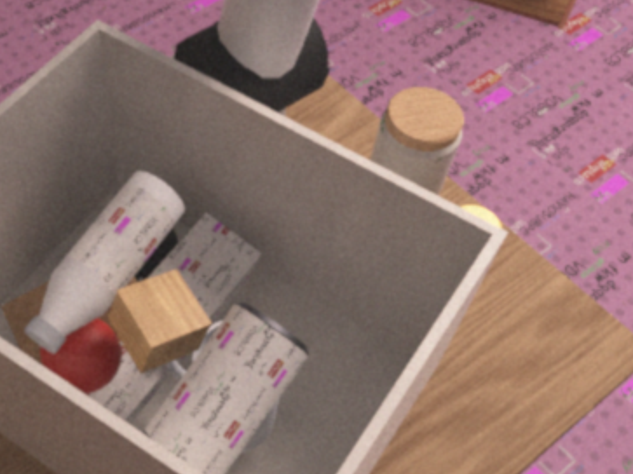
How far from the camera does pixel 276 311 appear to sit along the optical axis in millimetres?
861

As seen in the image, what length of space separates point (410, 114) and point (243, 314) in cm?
34.0

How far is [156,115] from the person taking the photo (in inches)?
31.53

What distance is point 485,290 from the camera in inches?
35.82

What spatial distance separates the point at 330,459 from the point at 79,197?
36.6 centimetres

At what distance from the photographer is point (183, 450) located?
573mm

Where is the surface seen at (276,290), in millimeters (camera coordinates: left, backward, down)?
(41, -875, 54)

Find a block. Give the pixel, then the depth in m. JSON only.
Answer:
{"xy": [159, 321], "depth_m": 0.623}

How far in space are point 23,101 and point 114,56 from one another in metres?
0.104

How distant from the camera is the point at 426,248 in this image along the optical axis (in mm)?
724

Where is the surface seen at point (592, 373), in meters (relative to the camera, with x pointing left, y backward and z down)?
(-0.269, -0.866, 0.135)

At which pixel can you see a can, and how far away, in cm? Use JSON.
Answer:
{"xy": [227, 391], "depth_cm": 58.1}

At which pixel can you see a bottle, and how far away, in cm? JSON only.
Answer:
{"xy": [105, 258], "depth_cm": 64.7}

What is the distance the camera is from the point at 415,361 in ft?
1.960

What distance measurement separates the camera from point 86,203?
0.885 metres

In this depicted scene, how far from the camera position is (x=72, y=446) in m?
0.635

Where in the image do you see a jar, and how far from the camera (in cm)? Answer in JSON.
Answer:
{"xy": [419, 136], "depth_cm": 83.9}

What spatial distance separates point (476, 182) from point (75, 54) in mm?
1593
